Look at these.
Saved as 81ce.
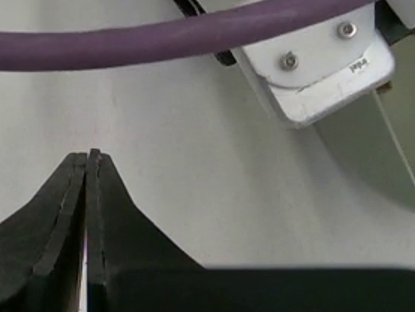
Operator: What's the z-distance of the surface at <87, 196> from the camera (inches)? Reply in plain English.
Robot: The surface at <87, 196> lies at roughly 4.5 inches from the camera.
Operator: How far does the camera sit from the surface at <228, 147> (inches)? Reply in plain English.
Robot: The image puts the surface at <228, 147> at a depth of 14.4 inches.
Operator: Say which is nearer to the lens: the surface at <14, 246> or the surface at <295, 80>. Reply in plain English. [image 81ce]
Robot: Of the surface at <14, 246> and the surface at <295, 80>, the shallower in depth is the surface at <14, 246>.
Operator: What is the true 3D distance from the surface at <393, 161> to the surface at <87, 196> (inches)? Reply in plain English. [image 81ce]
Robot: The distance from the surface at <393, 161> to the surface at <87, 196> is 8.2 inches.
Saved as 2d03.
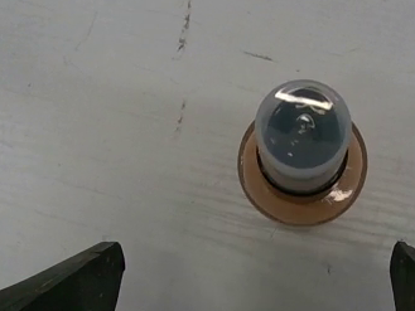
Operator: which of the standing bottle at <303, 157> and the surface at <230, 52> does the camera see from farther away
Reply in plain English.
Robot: Between the standing bottle at <303, 157> and the surface at <230, 52>, the object deeper in the scene is the surface at <230, 52>.
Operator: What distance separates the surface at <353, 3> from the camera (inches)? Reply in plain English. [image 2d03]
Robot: In camera coordinates, the surface at <353, 3> has a depth of 7.7 inches.
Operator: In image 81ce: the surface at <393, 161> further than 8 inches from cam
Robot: yes
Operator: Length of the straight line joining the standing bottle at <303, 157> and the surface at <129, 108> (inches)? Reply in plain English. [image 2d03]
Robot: The straight-line distance between the standing bottle at <303, 157> and the surface at <129, 108> is 4.6 inches.
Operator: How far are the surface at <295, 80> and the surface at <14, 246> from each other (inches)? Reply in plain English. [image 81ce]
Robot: The surface at <295, 80> and the surface at <14, 246> are 4.8 inches apart.
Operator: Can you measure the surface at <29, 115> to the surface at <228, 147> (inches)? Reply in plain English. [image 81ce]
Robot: Going straight from the surface at <29, 115> to the surface at <228, 147> covers 4.8 inches.
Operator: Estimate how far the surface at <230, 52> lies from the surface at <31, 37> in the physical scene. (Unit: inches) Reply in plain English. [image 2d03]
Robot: In the real scene, the surface at <31, 37> and the surface at <230, 52> are separated by 3.2 inches, point to point.
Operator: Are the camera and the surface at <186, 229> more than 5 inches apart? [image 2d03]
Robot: yes
